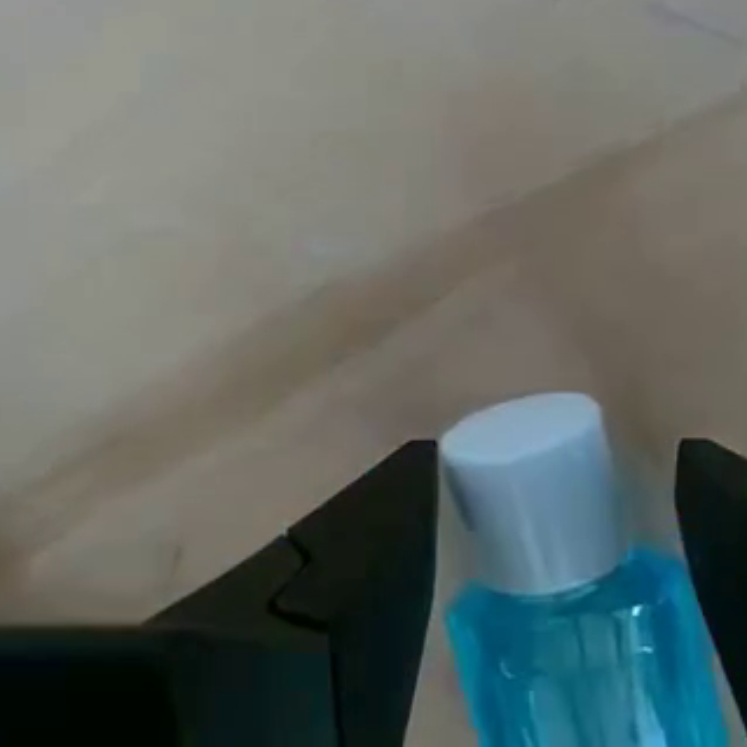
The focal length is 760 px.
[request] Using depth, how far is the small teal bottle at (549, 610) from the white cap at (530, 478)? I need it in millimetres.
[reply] 21
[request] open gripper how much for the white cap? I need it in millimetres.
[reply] 22
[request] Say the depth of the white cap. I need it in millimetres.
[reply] 102
